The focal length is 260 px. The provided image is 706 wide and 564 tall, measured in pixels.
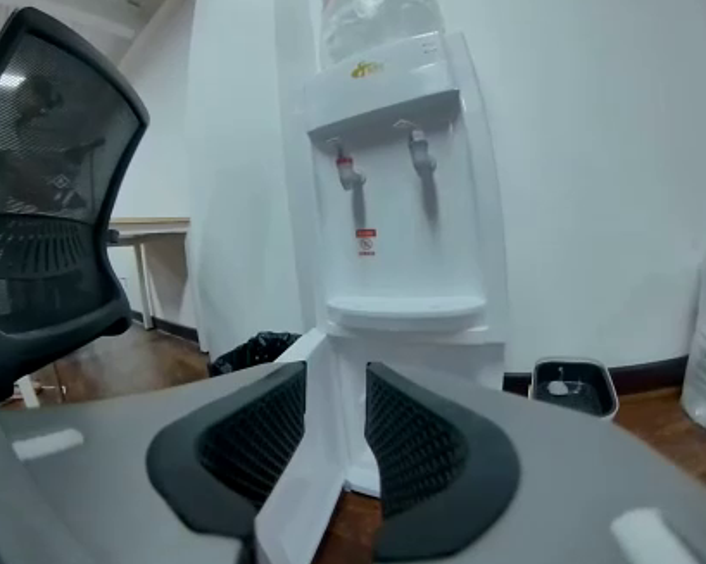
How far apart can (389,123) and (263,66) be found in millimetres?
600

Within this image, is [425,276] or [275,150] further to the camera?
[275,150]

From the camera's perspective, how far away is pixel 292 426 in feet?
0.34

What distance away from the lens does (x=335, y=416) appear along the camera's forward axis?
47.8cm

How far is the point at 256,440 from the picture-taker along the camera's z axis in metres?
0.08

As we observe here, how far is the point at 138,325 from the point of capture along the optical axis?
6.598 ft

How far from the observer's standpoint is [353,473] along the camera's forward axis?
1.667ft

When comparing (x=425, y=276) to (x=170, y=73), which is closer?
(x=425, y=276)

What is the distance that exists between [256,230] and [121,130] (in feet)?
1.50

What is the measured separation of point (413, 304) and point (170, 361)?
155.0cm

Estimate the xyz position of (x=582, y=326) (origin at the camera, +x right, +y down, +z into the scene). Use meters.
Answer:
(0.600, 0.140, 0.566)

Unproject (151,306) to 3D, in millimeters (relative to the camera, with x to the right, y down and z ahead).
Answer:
(-1659, 255, 1845)

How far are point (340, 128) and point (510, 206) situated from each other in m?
0.49

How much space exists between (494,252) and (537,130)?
0.50 meters

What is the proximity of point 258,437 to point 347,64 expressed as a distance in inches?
18.02

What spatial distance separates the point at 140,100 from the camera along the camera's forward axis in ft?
1.42

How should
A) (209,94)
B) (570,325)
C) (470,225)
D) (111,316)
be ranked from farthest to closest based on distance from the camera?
(209,94), (570,325), (111,316), (470,225)

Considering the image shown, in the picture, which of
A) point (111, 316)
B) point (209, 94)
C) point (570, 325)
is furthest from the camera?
point (209, 94)

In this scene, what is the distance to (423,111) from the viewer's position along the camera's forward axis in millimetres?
311

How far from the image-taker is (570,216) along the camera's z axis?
0.53 m

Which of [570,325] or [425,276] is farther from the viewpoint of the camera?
[570,325]

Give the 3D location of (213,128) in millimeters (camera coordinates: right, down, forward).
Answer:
(-503, -533, 751)

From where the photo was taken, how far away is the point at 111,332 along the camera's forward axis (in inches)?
19.91
